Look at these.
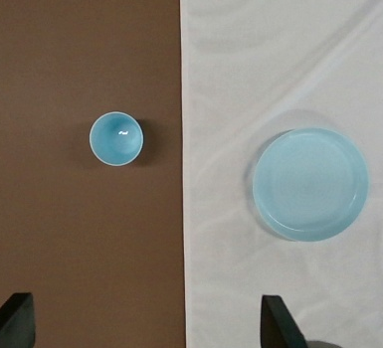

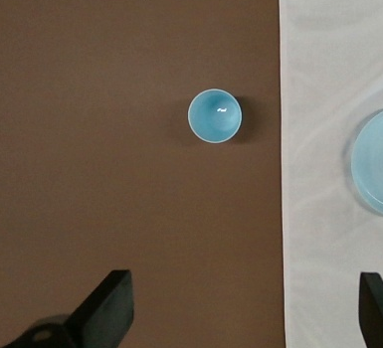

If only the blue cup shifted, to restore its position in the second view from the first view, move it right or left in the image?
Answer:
Right
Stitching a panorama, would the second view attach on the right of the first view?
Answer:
No
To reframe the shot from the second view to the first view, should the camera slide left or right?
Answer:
Right
